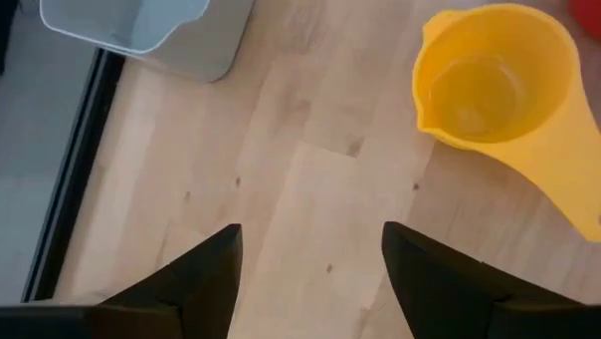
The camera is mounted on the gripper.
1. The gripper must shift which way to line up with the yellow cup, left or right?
Right
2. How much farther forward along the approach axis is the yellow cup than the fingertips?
11.0 centimeters
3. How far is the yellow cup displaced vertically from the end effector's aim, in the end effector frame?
Up 3.2 centimeters
